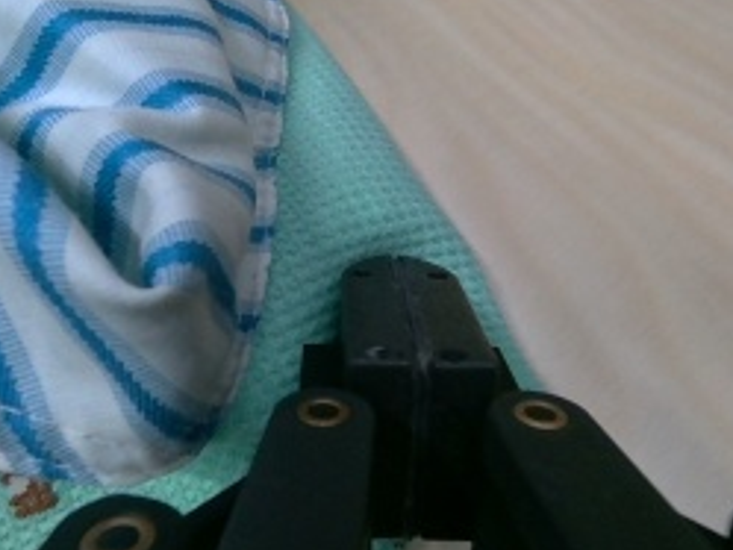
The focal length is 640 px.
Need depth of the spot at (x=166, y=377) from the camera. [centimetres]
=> Depth: 8.3cm.
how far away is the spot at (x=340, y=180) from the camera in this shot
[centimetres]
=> I'd estimate 10.4cm.
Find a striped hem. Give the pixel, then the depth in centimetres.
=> (x=148, y=263), 8.6cm
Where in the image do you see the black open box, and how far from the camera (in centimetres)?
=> I don't see the black open box anywhere in the frame.
